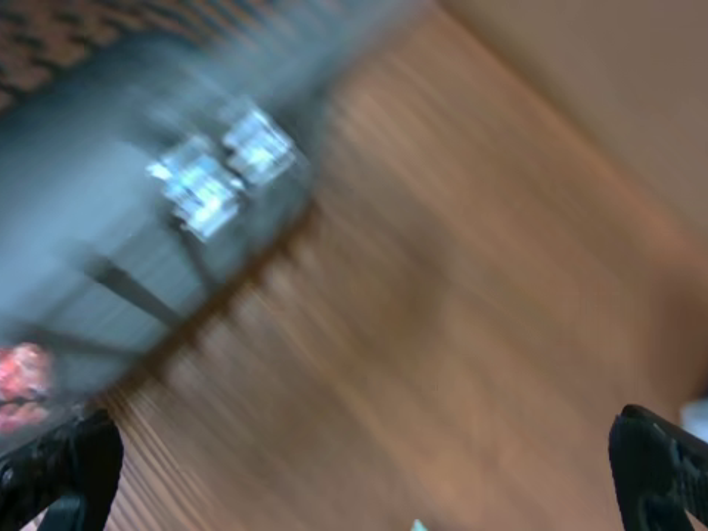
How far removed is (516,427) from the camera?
41.3cm

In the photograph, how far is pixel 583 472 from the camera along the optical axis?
40.7cm

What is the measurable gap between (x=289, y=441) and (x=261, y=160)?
0.234 meters

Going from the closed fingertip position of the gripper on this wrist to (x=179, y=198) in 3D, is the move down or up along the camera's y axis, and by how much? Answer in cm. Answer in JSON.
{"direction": "up", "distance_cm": 8.9}

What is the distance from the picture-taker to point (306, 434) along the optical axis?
0.391 m

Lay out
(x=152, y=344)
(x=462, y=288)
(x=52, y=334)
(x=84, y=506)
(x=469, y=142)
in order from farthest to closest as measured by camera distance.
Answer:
(x=469, y=142) > (x=462, y=288) > (x=152, y=344) > (x=52, y=334) > (x=84, y=506)

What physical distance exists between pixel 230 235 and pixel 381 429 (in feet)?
0.679

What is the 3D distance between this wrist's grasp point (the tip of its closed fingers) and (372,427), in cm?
32.0

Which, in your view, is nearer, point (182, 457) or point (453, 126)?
point (182, 457)

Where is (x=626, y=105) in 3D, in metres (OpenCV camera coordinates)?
(0.267, -0.157, 0.459)

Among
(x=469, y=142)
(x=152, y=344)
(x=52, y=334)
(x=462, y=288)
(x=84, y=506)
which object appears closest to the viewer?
(x=84, y=506)

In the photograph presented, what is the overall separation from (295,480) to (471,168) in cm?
33.5

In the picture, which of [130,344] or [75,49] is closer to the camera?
[130,344]

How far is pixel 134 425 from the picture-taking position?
37.9cm

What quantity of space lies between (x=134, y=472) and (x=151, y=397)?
2.21 inches

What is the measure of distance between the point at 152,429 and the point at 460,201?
0.342 m

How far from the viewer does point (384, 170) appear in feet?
1.562

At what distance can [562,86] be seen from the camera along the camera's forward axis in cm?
49.9

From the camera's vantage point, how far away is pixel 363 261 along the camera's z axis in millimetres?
444

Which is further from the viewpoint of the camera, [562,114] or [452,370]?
[562,114]

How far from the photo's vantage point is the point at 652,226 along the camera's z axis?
1.619 feet

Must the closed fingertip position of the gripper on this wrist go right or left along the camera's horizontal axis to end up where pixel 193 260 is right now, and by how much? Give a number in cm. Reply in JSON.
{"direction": "left", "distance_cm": 13.2}

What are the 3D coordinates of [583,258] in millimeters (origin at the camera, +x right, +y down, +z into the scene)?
(230, -7, 472)

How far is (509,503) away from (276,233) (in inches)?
12.10

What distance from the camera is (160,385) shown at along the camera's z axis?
39.0 centimetres

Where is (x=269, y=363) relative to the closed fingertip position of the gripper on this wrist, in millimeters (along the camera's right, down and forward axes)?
(-73, 49, 310)

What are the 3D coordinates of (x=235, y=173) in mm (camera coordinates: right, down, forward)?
(-98, -76, 399)
